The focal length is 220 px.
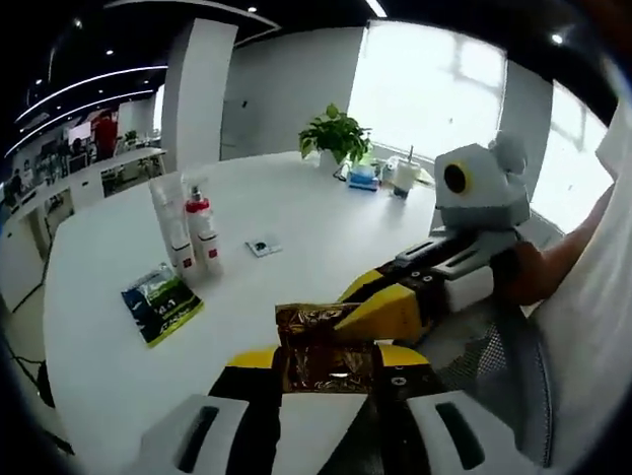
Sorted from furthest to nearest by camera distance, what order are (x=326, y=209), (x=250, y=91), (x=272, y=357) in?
1. (x=250, y=91)
2. (x=326, y=209)
3. (x=272, y=357)

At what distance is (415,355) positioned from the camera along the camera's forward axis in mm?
82

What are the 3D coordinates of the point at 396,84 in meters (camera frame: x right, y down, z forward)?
(0.843, -1.678, 1.778)

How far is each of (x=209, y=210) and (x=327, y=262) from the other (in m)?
0.239

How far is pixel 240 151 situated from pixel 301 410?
3440mm

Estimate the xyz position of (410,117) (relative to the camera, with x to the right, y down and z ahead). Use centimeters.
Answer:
(98.2, -129.5, 186.3)

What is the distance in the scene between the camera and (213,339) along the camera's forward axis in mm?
235

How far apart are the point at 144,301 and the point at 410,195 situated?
3.624 feet

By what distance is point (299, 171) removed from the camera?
1062 mm

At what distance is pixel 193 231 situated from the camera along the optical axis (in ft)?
0.965

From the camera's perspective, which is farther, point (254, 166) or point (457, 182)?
point (254, 166)

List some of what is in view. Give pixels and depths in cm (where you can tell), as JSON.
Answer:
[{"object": "potted plant", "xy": [336, 136], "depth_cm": 99.6}, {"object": "green sachet", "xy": [159, 302], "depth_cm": 25.8}, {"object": "red-capped white bottle", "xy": [202, 233], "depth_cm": 29.7}, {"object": "grey mesh chair", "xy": [502, 367]}, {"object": "white tube", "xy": [170, 223], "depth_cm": 26.9}, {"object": "crinkled gold sachet", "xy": [326, 349], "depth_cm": 10.4}]

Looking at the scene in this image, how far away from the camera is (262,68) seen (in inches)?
91.75

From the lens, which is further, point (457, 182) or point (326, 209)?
point (326, 209)

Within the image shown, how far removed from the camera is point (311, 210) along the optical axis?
2.079ft

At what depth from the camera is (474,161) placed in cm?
11.3

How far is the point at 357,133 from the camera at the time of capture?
3.365 feet

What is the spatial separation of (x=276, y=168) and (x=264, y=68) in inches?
98.42
